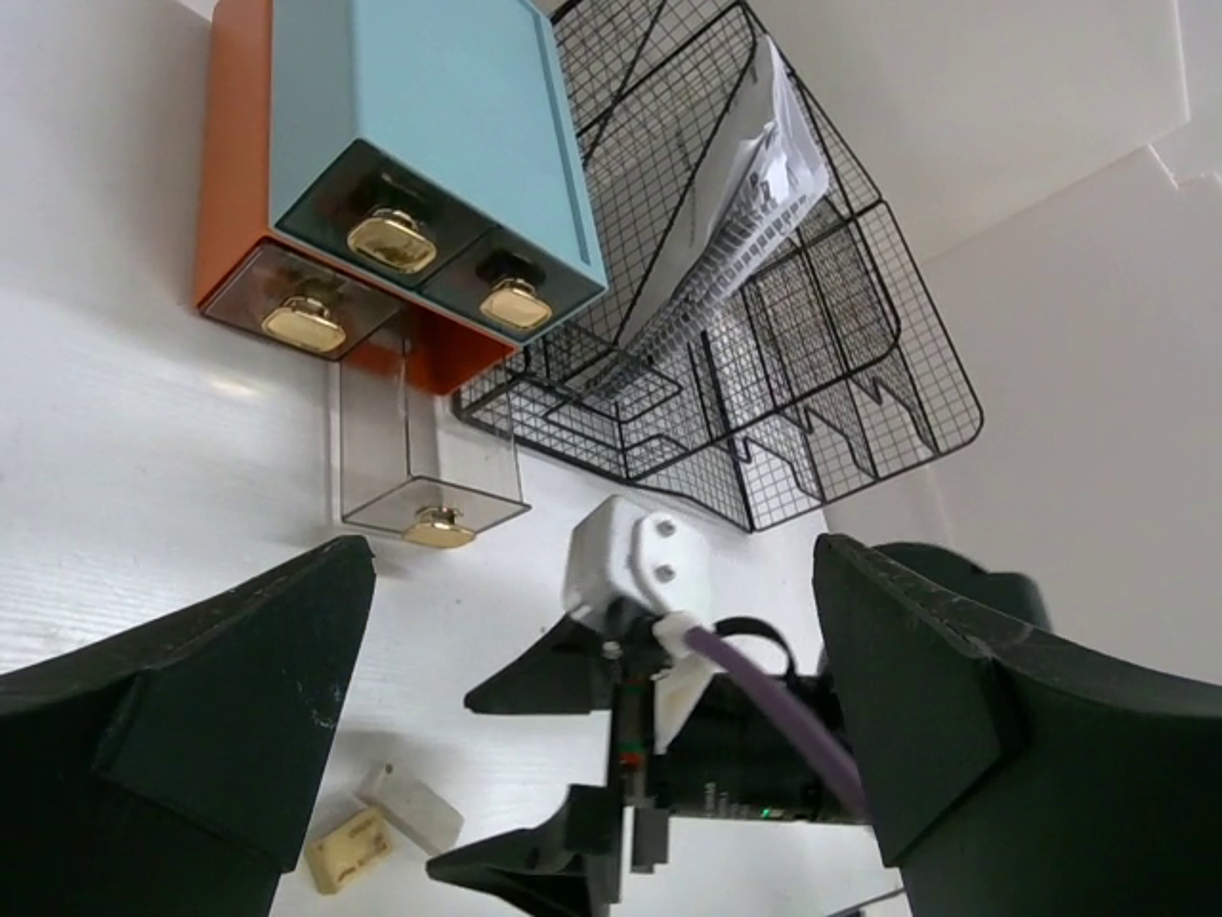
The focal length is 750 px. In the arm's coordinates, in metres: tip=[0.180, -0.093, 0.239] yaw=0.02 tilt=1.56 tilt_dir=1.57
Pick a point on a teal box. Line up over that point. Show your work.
Teal box: at (426, 161)
Spot straight below the gripper: (108, 774)
Gap right in the image ≈ -0.013 m (as if seen from straight overhead; perspective puts the point's pixel right of the landing spot)
Gap up in the image ≈ 0.231 m
Image right, in the arm's axes = (cos(yaw), sin(yaw)) = (cos(0.02), sin(0.02)) = (1.000, 0.020)
Image up, in the arm's axes = (-sin(yaw), cos(yaw)) = (-0.020, 1.000)
Move = gap right × image right + gap up × image up = -0.013 × (1.000, 0.020) + 0.231 × (-0.020, 1.000) = (-0.018, 0.231) m
New position = tip + move = (0.180, -0.093) + (-0.018, 0.231) = (0.162, 0.138) m
Length of the move = √((-0.018)² + 0.231²) = 0.232 m
Lined up before the move (within 0.02 m)? 0.232 ≥ 0.02, so no
